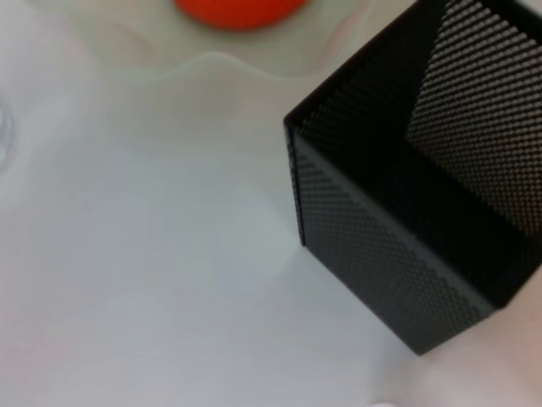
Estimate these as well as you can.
Input: how far pixel <445, 238> from pixel <82, 67>
Report lengths in metres. Digits only.
Output: 0.211
Input: Could you check which is nearer to the camera, pixel <279, 388> or pixel <82, 67>?
Output: pixel <279, 388>
Input: Camera-to-pixel <162, 223> range? Report lengths in metres. Digits only.
Output: 0.245
Input: Would you say pixel <400, 284> or pixel <177, 193> is farther from the camera?
Output: pixel <177, 193>
Input: Say the depth of pixel <445, 238>. Report lengths in metres. Digits only.
Output: 0.225
Input: Depth estimate for pixel <31, 70>, please. Report lengths in metres. Digits only.
Output: 0.288
Input: How far from pixel <279, 388> is pixel <31, 70>? Report lengths in metres. Digits only.
Output: 0.217
Input: In three-dimensional space, how far apart are pixel <400, 284> and pixel <162, 223>? Report lengths in metres. Digits only.
Output: 0.127
